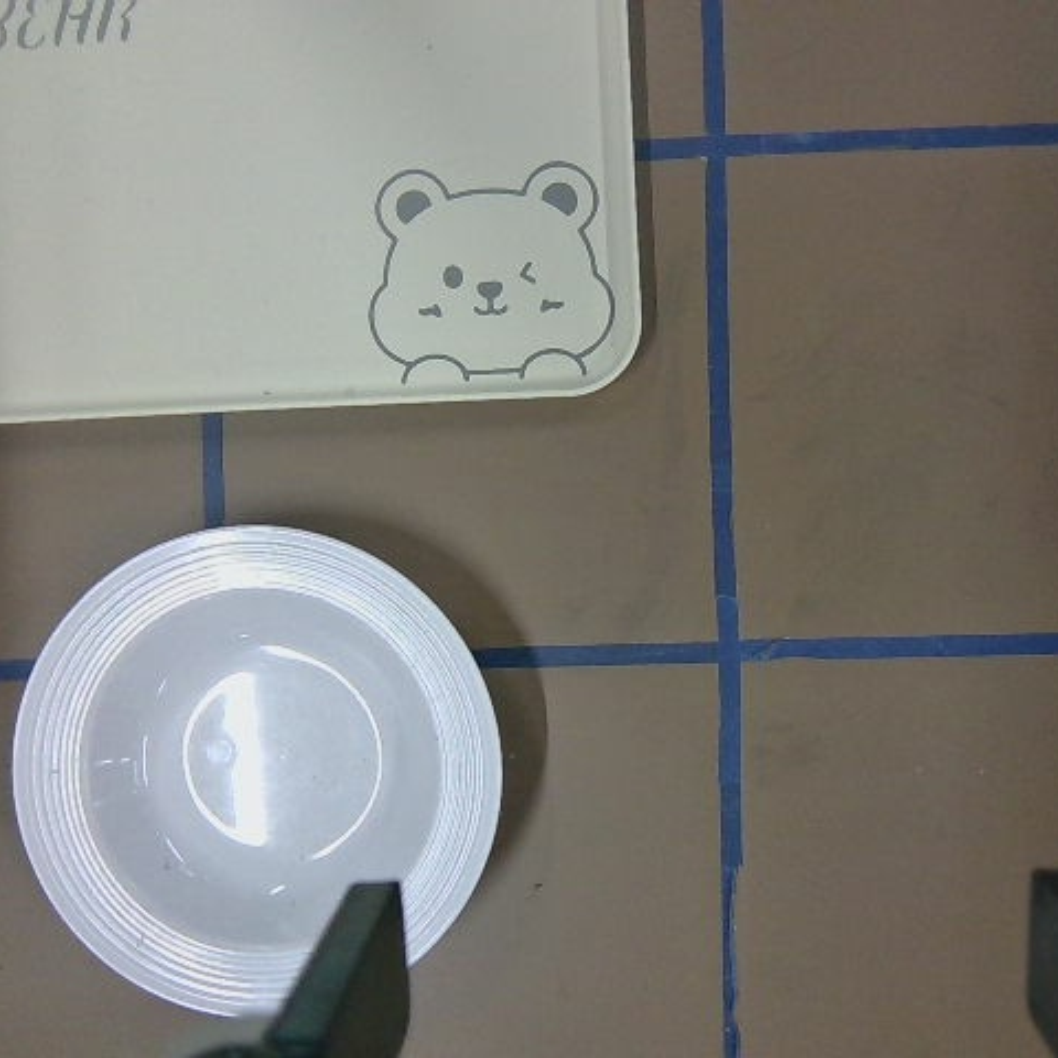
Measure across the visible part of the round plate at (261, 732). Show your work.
True span ≈ 22.0 cm
Edges: (27, 845), (482, 682)
Span in pixels = √((482 - 27)² + (845 - 682)²) = 483 px
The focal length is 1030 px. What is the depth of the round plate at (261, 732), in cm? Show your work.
Depth = focal length · true span / span in pixels = 1030 · 22.0 / 483 = 46.9 cm
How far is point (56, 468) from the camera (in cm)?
49.5
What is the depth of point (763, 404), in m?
0.48
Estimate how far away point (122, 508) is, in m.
0.49
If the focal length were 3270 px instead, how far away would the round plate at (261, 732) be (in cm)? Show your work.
Depth = focal length · true span / span in pixels = 3270 · 22.0 / 483 = 148.9 cm
